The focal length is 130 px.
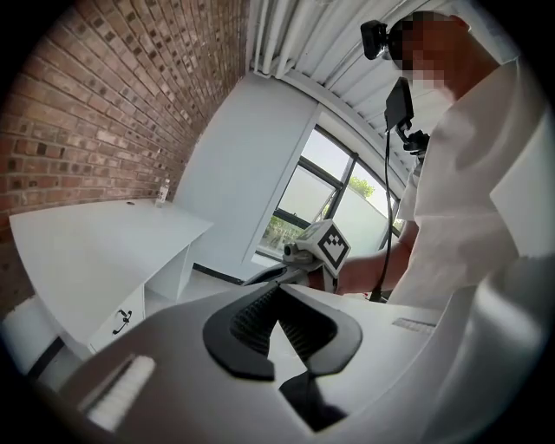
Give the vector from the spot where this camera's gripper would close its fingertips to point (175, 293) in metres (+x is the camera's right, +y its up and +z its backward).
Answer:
(-0.897, -0.599, -0.775)

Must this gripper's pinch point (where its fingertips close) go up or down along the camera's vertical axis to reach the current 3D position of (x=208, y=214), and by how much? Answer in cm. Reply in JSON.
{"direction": "up", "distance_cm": 10.8}

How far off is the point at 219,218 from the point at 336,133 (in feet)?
7.059

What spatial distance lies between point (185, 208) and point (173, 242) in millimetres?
976

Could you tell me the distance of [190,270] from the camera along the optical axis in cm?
122.4

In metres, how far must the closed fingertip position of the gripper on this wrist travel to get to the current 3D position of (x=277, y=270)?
0.111

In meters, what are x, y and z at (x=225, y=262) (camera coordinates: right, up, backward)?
(-0.640, -0.540, -1.533)

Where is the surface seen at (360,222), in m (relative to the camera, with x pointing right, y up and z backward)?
(1.602, -0.059, -2.266)

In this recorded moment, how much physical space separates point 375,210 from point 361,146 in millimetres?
1334

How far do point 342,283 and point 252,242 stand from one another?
1418mm

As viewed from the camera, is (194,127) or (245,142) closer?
(194,127)

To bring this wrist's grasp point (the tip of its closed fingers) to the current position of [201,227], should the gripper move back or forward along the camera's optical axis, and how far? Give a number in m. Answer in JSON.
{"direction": "forward", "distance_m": 0.823}

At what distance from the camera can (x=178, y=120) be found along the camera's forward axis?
75.4cm

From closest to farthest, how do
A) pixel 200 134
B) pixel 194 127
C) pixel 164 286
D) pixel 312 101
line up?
pixel 164 286
pixel 194 127
pixel 200 134
pixel 312 101

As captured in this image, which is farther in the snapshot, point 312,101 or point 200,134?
point 312,101

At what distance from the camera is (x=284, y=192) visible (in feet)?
6.259

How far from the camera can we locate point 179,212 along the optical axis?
983 mm

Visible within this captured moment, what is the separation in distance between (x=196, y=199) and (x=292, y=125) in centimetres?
146.0

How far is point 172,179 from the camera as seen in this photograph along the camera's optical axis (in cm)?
110.8

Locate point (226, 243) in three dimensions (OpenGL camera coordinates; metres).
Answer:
(-0.604, -0.288, -1.501)

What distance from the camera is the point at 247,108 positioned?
1.267 metres

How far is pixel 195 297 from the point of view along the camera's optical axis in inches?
42.54

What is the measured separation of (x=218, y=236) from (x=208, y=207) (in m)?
0.353

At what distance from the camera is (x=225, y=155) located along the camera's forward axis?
1328mm

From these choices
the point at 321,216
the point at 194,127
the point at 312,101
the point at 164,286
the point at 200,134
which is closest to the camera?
the point at 164,286

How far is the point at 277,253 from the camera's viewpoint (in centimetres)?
201.3

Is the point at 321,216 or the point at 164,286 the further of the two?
the point at 321,216
